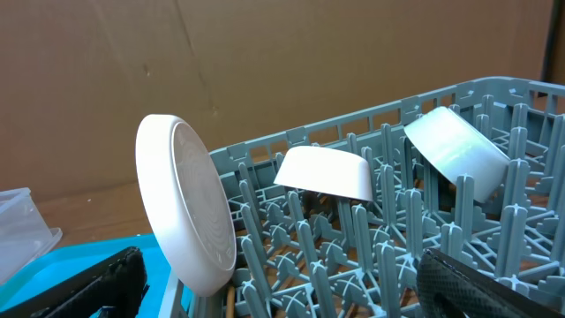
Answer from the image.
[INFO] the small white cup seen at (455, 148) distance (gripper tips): 0.25 m
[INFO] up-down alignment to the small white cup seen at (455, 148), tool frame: down by 0.04 m
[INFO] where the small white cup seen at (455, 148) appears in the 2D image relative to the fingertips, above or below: above
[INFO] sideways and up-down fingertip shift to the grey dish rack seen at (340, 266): right by 0.06 m, then down by 0.16 m
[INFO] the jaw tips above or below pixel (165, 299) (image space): above
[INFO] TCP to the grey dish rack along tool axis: 0.16 m
